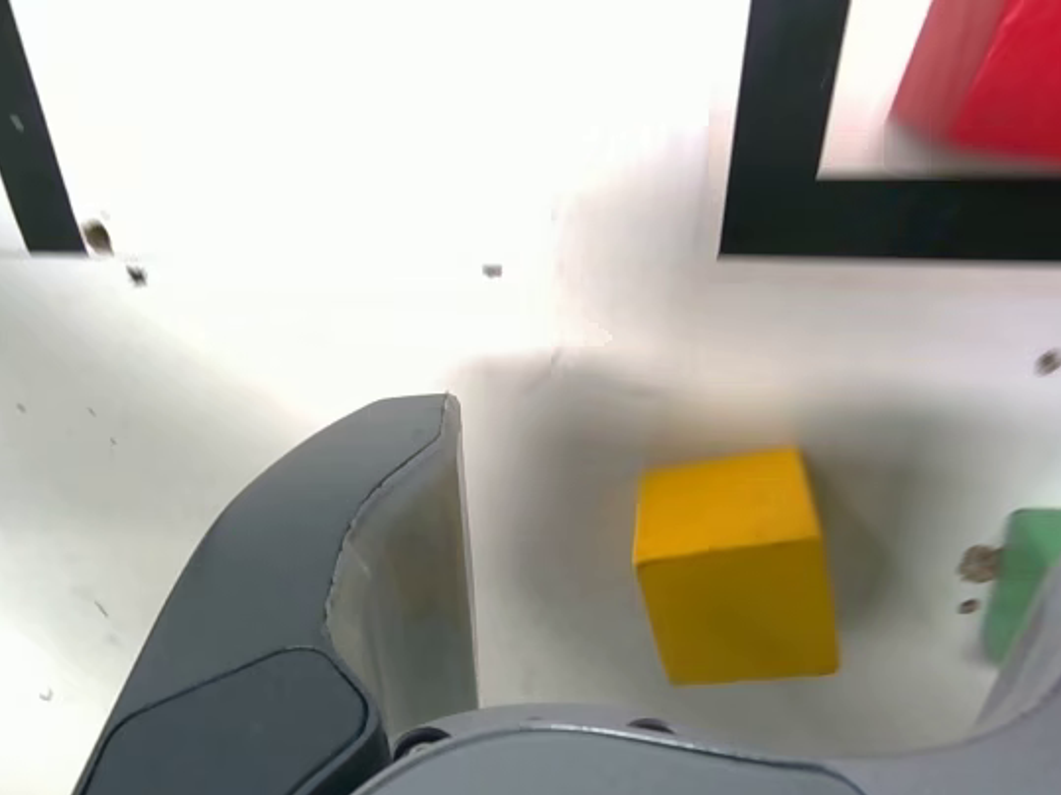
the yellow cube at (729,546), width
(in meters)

0.039 meters

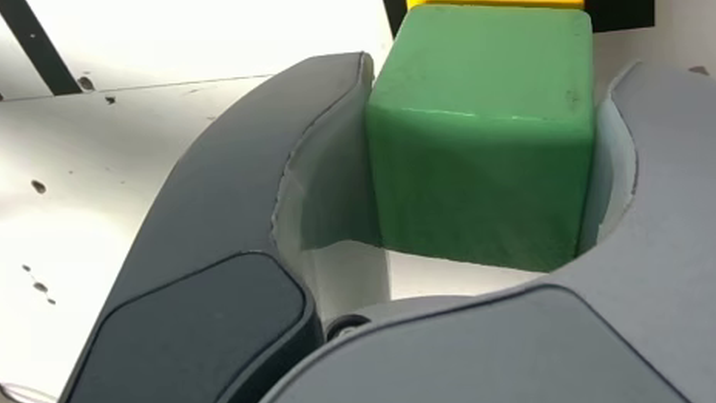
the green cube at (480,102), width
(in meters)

0.038 meters

